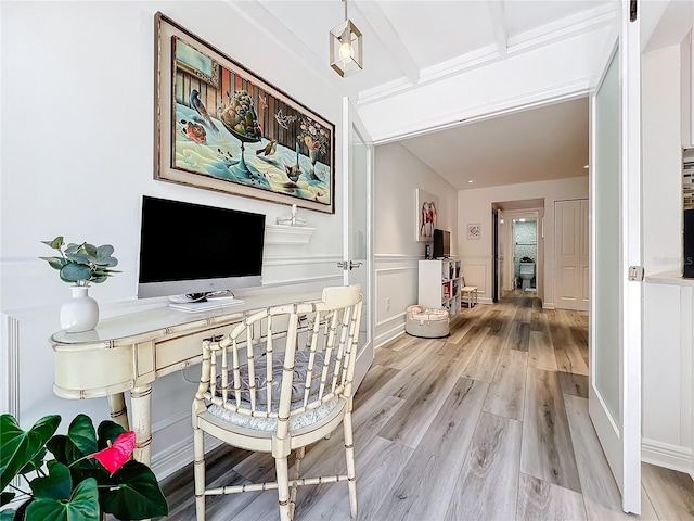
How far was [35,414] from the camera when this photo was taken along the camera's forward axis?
1.07 meters

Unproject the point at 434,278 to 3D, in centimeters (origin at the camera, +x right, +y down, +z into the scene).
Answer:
(129, 26, 443)

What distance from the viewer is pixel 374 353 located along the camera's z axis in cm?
320

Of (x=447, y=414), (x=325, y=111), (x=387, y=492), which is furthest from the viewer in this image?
(x=325, y=111)

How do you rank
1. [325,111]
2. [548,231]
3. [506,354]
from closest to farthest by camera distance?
[325,111]
[506,354]
[548,231]

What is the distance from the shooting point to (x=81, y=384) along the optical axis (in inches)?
33.7

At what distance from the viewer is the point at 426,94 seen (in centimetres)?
261

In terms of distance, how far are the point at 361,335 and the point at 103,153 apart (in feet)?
6.43

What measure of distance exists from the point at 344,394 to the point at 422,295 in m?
3.49

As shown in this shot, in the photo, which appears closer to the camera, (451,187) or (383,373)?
(383,373)

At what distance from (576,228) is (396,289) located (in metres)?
3.97

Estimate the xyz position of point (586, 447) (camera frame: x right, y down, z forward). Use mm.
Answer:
(1301, 1018, 1631)

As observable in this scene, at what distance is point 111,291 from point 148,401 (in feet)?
1.77

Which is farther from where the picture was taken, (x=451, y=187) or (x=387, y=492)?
(x=451, y=187)

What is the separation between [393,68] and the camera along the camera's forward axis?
8.21ft

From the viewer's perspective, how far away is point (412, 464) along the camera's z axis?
152cm

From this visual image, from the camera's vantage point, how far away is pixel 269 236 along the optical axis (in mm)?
1956

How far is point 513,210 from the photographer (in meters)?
7.77

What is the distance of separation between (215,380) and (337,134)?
2208 millimetres

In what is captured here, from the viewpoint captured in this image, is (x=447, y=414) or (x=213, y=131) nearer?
(x=213, y=131)

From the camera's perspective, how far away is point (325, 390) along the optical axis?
119 centimetres

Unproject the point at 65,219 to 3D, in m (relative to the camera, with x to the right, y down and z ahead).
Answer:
(-1.07, -0.15, 1.14)

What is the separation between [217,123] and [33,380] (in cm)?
137
